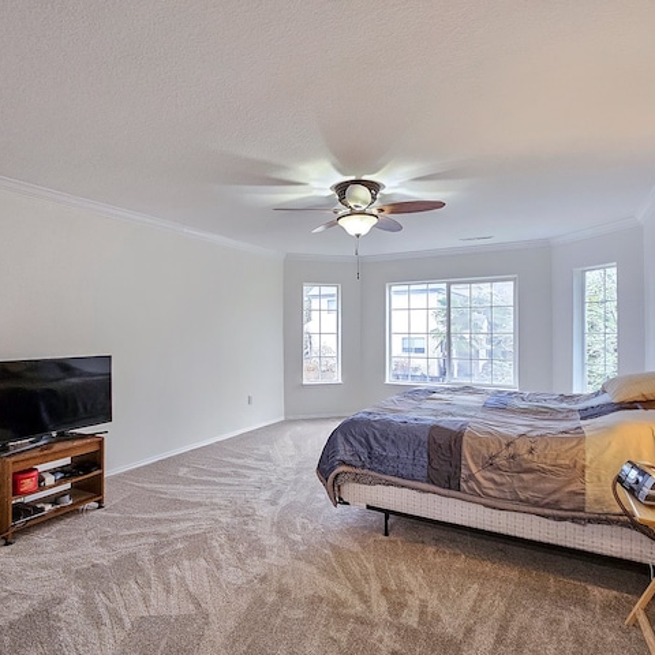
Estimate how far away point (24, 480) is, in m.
2.99
